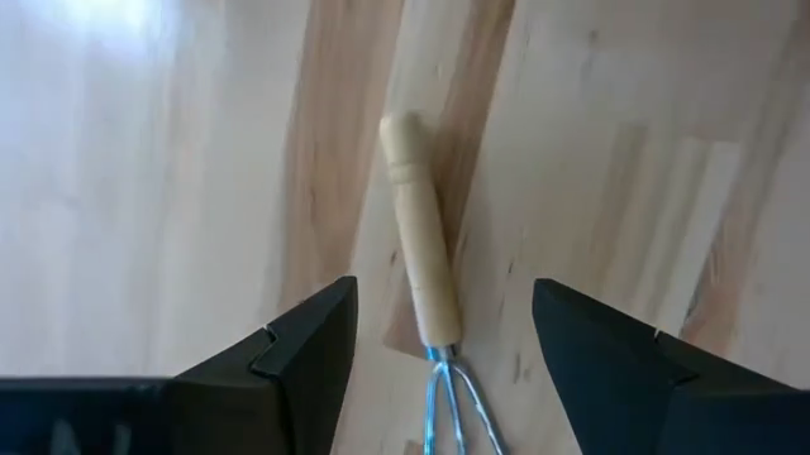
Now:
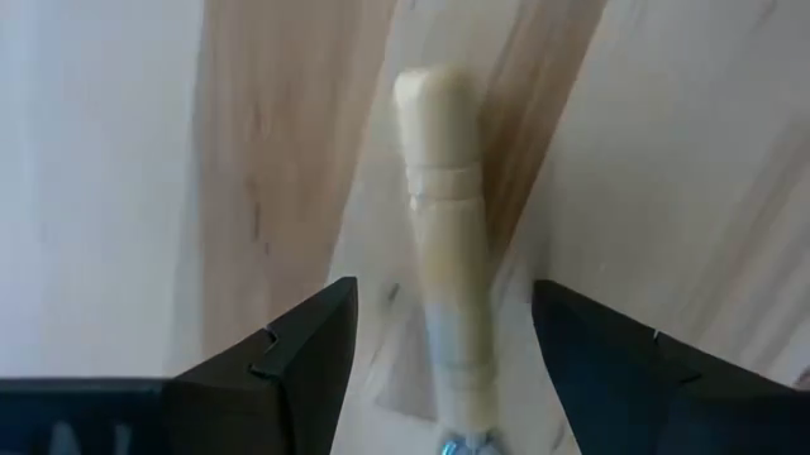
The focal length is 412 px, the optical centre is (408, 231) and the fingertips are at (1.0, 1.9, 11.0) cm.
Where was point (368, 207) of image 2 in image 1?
[376, 204]
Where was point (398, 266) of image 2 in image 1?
[393, 239]
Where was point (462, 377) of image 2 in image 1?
[433, 308]
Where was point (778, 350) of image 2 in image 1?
[664, 291]
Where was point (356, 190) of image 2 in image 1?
[368, 194]
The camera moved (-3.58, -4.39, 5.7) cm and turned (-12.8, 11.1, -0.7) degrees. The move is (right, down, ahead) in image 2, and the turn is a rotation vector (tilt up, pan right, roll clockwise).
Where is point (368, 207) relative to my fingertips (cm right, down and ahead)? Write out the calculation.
In image 1: (376, 204)
Lens distortion: small
With the camera's turn undone = (376, 204) rotated by (12.8, -11.1, 0.7) degrees = (291, 105)
Shift in y = 105 - 207 = -102 px
Pixels from centre = 105 - 231 = -126 px
Depth = (focal length * move down - pixels from centre * move ahead) / shift = (412 * (-4.39) - (-126) * 5.7) / (-102) = (-1808.68 - (-718.2)) / (-102) = -1090.48 / (-102) = 10.7 cm
Right of the camera = (x - centre x) * depth / focal length = (368 - 408) * 10.7 / 412 = -1.0 cm
Down from the camera = (y - centre y) * depth / focal length = (207 - 231) * 10.7 / 412 = -0.6 cm
From the fingertips = (right, down, depth) - fingertips = (-1.0, -0.6, 10.7) - (1.0, 1.9, 11.0) = (-2.0, -2.5, -0.3) cm
If I closed now, would that point be between the fingertips? no
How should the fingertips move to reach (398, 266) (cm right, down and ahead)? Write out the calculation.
In image 1: (393, 239)
Lens distortion: small
With the camera's turn undone = (393, 239) rotated by (12.8, -11.1, 0.7) degrees = (310, 144)
Shift in y = 144 - 266 = -122 px
Pixels from centre = 144 - 231 = -87 px
Depth = (focal length * move down - pixels from centre * move ahead) / shift = (412 * (-4.39) - (-87) * 5.7) / (-122) = (-1808.68 - (-495.9)) / (-122) = -1312.78 / (-122) = 10.8 cm
Right of the camera = (x - centre x) * depth / focal length = (398 - 408) * 10.8 / 412 = -0.3 cm
Down from the camera = (y - centre y) * depth / focal length = (266 - 231) * 10.8 / 412 = 0.9 cm
From the fingertips = (right, down, depth) - fingertips = (-0.3, 0.9, 10.8) - (1.0, 1.9, 11.0) = (-1.3, -1.0, -0.2) cm
If I closed now, would that point be between the fingertips? maybe
